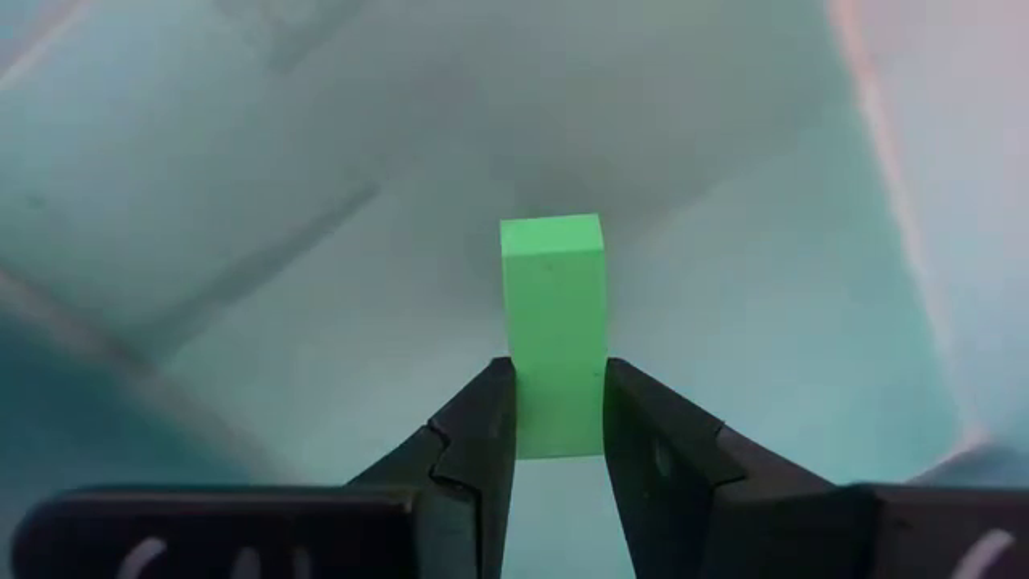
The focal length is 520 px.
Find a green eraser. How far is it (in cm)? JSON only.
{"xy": [552, 246], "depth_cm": 9.4}
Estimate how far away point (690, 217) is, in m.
0.12
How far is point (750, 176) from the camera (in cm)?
11.8
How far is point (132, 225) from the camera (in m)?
0.11
